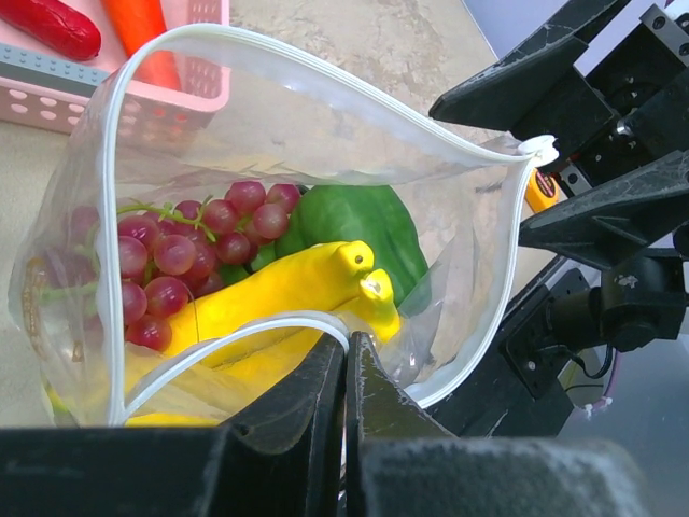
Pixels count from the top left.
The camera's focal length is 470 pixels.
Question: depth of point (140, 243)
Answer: around 8 in

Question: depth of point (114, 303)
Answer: around 5 in

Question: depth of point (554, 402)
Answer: around 19 in

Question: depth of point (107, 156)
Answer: around 5 in

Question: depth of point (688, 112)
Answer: around 8 in

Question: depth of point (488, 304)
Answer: around 7 in

